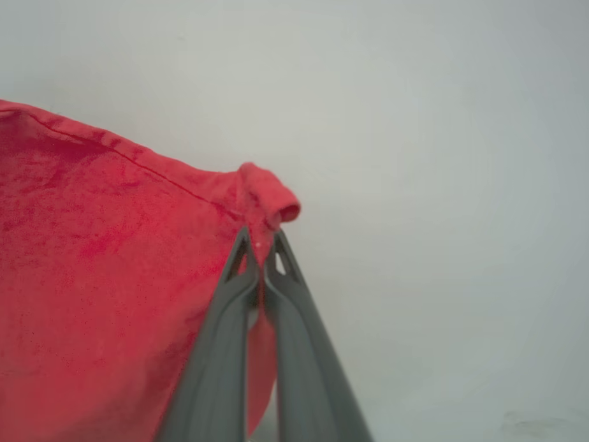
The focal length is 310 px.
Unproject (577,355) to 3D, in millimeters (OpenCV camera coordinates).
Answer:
(303, 145, 359)

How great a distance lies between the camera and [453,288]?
1.119 ft

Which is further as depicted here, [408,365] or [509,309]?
[408,365]

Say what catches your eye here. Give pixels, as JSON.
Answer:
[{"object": "garment", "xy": [30, 257]}]

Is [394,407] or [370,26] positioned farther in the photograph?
[394,407]

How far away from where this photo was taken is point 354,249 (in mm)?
347

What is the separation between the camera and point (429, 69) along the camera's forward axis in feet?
0.814

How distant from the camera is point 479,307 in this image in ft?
1.146

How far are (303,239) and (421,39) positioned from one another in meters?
0.212

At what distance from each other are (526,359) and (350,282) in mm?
215

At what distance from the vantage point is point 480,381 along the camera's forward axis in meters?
0.408

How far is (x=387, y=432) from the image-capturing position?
0.488 metres

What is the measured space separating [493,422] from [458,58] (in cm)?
45.4

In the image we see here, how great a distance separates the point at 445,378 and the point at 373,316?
132 mm

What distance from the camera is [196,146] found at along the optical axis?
12.42 inches

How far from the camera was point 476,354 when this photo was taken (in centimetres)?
38.8

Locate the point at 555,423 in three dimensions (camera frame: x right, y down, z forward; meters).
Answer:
(0.326, 0.254, 0.414)

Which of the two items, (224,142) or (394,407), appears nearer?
(224,142)
